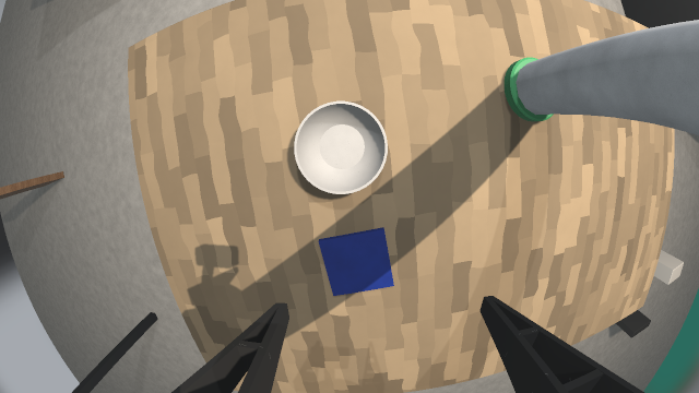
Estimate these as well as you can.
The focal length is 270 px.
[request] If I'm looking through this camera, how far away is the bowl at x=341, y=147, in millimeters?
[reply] About 329 millimeters
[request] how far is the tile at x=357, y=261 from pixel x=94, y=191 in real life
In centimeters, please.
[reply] About 175.8 centimeters
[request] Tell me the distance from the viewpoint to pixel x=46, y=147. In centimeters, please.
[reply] About 108.9 centimeters
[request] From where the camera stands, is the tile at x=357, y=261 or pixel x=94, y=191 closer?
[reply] The tile at x=357, y=261
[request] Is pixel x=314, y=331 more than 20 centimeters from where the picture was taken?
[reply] Yes
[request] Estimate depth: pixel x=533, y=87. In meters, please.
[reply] About 0.249 meters
